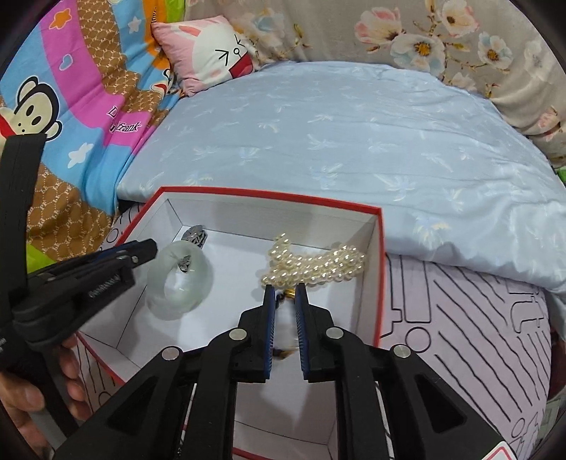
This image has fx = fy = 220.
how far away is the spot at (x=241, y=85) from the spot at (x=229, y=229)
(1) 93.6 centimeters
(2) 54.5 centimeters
(2)
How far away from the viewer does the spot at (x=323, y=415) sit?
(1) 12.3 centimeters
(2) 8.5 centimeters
(1)
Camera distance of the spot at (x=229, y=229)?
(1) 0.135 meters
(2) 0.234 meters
(2)
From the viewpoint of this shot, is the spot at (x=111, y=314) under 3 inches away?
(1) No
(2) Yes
(1)
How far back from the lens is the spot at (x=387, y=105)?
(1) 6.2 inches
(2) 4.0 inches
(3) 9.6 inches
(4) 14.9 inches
(4)
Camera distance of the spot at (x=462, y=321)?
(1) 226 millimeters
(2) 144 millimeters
(2)
